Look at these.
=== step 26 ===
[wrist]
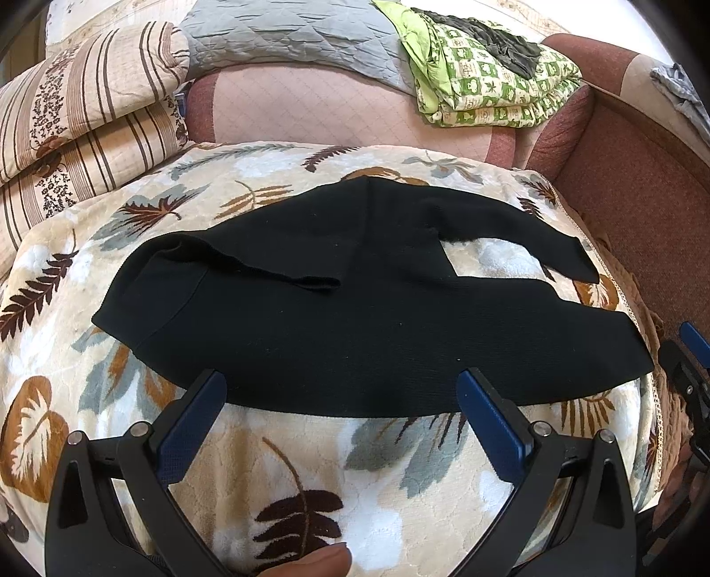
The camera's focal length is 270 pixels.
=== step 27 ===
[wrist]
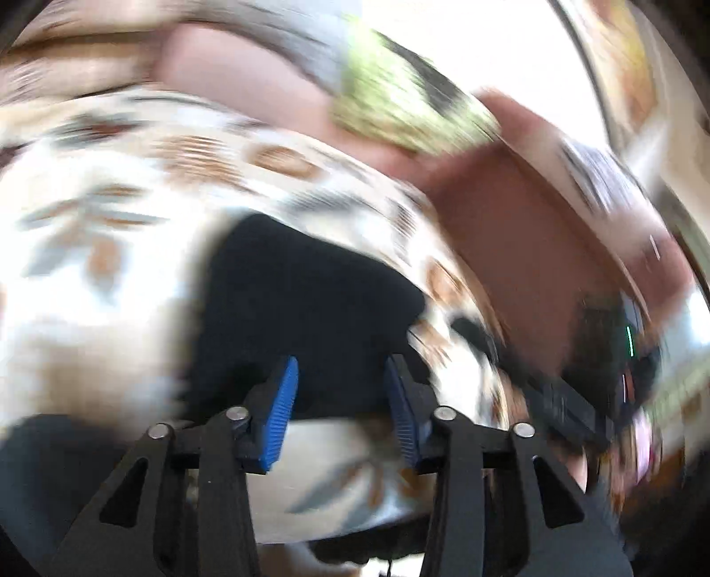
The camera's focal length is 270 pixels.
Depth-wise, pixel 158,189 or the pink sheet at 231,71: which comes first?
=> Pixel 158,189.
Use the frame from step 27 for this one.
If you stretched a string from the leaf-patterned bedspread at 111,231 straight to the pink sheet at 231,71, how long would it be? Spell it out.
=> Five hundred twelve millimetres.
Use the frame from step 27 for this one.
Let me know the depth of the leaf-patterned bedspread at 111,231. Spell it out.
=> One hundred sixty-nine millimetres.
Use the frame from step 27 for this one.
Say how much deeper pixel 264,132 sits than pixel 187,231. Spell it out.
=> Two hundred forty millimetres.
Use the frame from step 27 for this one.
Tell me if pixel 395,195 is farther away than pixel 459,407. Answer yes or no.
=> Yes.
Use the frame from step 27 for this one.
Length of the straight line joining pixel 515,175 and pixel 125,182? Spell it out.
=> Eight hundred seventy-nine millimetres.
